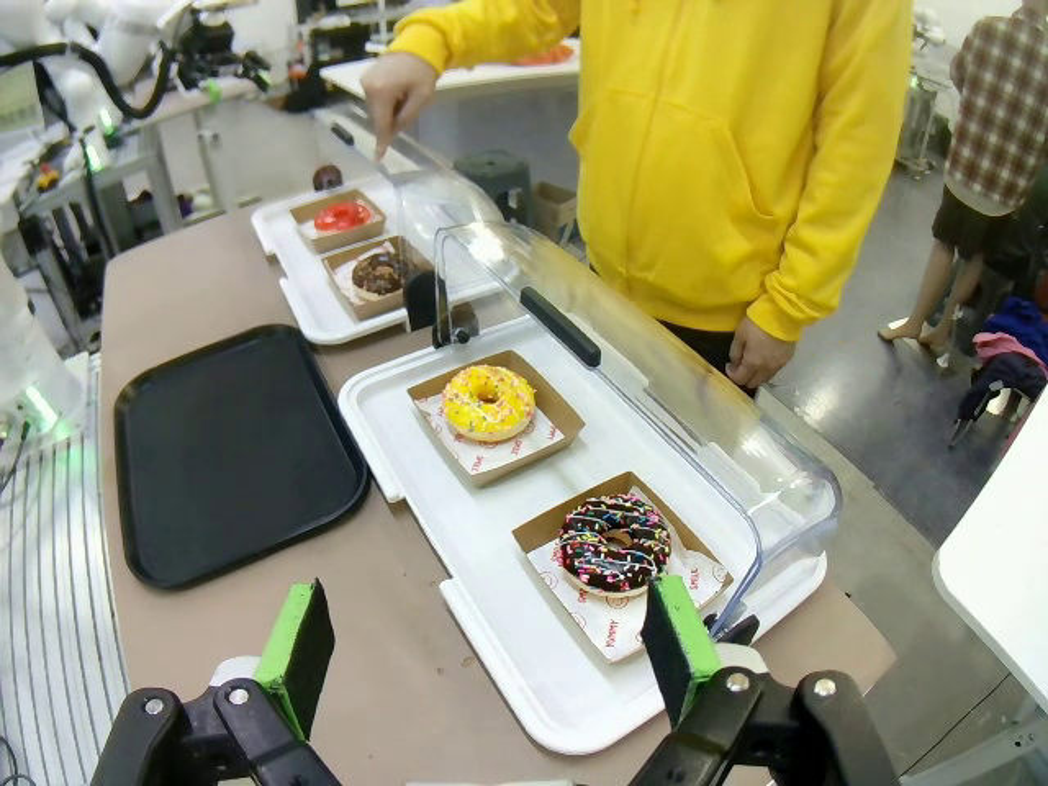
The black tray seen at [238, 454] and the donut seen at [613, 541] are 39.7 centimetres apart.
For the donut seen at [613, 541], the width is 9.2 centimetres.
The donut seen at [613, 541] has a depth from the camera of 46.6 centimetres.
